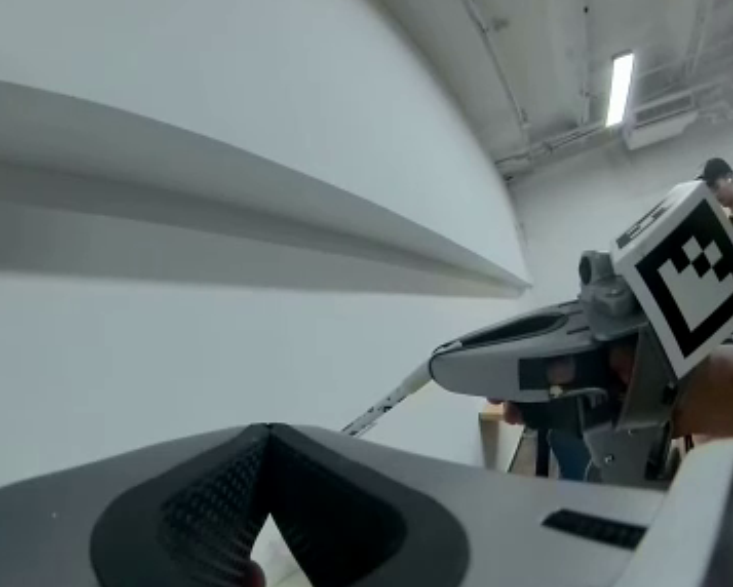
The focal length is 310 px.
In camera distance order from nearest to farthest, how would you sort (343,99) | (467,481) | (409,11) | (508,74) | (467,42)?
1. (467,481)
2. (343,99)
3. (409,11)
4. (467,42)
5. (508,74)

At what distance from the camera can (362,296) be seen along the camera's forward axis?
2.643 ft

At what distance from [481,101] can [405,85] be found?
6.368 ft

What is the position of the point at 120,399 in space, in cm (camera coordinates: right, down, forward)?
(-30.0, 14.3, 29.9)

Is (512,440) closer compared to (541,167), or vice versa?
(512,440)

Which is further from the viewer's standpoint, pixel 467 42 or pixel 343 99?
pixel 467 42

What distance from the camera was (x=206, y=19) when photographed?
32.6 cm

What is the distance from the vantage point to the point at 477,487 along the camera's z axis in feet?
0.250

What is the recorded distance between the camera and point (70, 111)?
18.2 centimetres

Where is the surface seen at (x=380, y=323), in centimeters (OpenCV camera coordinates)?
(4.0, 8.1, 86.3)

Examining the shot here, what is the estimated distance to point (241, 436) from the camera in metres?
0.093

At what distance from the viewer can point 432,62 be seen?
205.5cm

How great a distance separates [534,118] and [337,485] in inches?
163.11

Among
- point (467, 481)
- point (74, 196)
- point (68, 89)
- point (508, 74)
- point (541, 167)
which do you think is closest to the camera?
point (467, 481)

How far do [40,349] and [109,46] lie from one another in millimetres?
367

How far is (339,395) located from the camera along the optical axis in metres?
0.669

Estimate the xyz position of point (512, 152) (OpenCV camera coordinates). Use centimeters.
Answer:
(180.3, -161.4, 355.4)

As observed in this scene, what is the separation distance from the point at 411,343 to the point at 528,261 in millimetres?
3764

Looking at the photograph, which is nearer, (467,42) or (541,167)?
(467,42)

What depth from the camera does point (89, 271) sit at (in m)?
0.286

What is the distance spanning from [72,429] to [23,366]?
0.322 feet

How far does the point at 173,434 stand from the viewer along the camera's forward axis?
1.160 feet

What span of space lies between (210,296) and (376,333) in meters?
0.491
